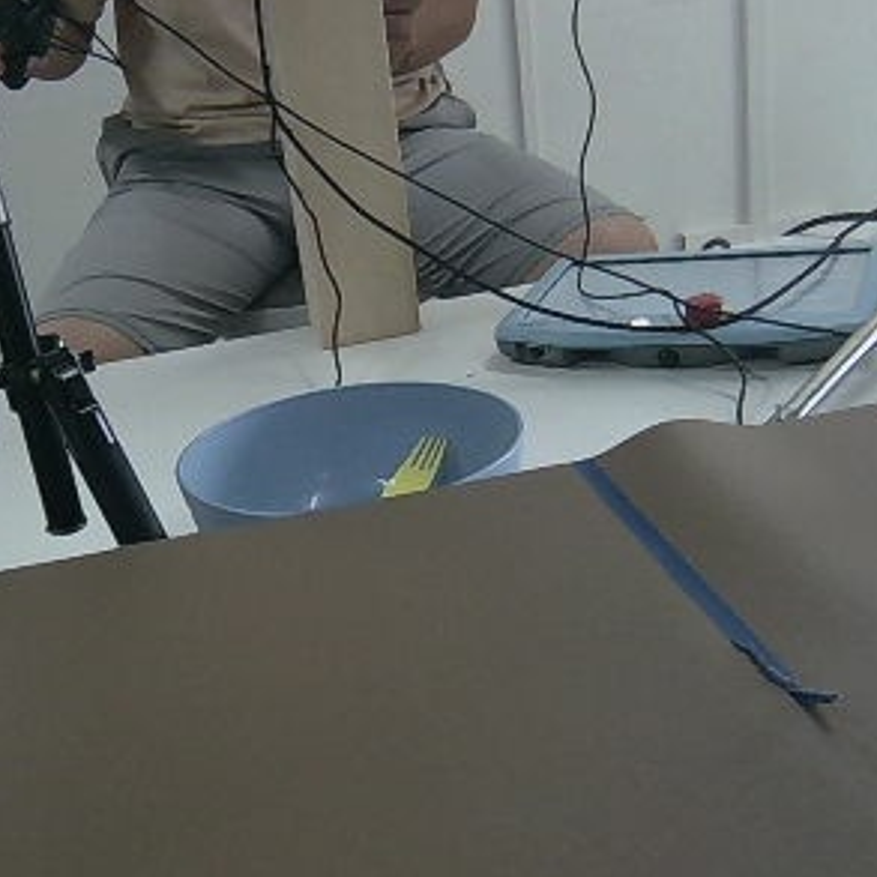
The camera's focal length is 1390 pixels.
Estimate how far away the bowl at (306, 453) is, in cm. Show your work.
True size ≈ 19.6 cm
Edge pixels: (176, 476), (518, 416)
Size in the image = √((518 − 176)² + (476 − 416)²) = 347 px
Distance from the camera = focal length × true size ÷ size in the image = 1390 × 19.6 ÷ 347 = 78.5 cm
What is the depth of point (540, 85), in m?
2.479
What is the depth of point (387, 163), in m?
1.203
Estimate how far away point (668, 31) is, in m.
2.481
